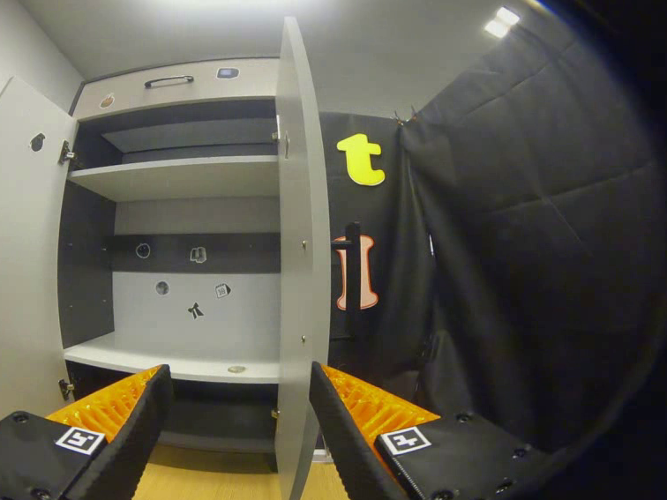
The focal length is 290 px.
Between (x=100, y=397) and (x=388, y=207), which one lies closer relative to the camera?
(x=100, y=397)

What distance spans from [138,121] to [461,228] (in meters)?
1.06

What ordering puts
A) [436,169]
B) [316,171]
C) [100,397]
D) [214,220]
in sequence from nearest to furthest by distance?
[100,397], [316,171], [214,220], [436,169]

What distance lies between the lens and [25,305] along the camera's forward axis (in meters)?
0.27

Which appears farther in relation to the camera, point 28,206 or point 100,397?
point 28,206

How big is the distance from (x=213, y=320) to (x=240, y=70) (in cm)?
74.8

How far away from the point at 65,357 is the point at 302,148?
2.067ft

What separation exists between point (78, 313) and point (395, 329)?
1.12 metres

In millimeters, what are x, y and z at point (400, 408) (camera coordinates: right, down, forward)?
(35, 74, 102)

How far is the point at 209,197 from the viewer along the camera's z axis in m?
0.74

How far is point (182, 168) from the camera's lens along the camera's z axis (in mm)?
469

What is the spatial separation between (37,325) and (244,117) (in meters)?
0.70

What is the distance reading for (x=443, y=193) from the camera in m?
1.02

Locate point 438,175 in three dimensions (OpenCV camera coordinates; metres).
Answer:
(0.430, -0.317, 1.040)

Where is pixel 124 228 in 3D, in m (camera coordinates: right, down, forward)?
(-0.614, -0.075, 0.679)

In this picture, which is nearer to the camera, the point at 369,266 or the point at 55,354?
the point at 55,354

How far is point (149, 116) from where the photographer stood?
18.99 inches

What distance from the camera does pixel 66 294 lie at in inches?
16.06

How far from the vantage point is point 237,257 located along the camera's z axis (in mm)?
755

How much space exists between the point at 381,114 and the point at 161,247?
4.155ft

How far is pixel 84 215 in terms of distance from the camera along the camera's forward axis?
49.2 cm

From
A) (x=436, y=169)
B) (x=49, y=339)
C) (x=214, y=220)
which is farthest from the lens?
(x=436, y=169)

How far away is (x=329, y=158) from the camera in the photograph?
3.884 feet
